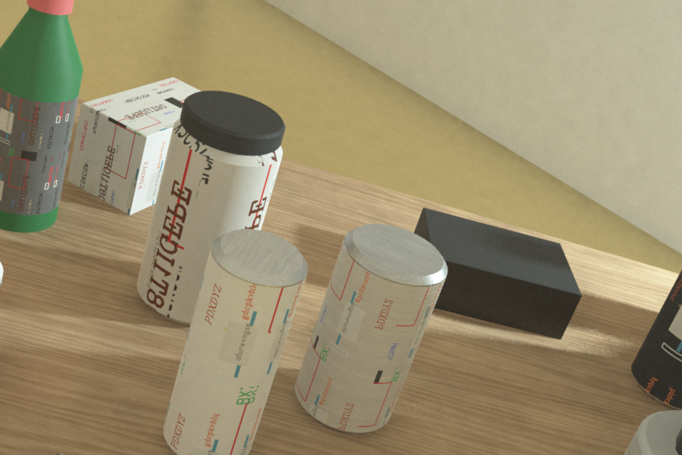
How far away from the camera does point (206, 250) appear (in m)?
0.65

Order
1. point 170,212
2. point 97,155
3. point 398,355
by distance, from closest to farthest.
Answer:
point 398,355 → point 170,212 → point 97,155

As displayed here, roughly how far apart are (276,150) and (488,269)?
0.23 metres

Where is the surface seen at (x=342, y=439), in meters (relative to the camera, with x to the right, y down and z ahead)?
(0.001, 0.133, 0.623)

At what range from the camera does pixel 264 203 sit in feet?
2.15

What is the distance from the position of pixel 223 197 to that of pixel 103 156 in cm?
19.1

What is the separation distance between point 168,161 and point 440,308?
27.0 cm

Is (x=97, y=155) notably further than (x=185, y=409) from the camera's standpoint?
Yes

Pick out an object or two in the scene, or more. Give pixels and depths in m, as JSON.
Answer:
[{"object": "jar", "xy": [207, 193], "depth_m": 0.629}]

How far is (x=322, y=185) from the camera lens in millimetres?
939

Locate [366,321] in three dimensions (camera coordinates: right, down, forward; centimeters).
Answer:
(1.5, 5.6, 58.7)

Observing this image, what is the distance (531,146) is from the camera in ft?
11.48

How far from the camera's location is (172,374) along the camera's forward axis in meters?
0.63

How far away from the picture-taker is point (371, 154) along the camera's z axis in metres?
3.15

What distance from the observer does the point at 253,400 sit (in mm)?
547

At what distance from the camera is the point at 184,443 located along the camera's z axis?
55.7 cm

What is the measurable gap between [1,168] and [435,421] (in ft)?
1.15

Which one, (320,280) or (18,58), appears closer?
(18,58)
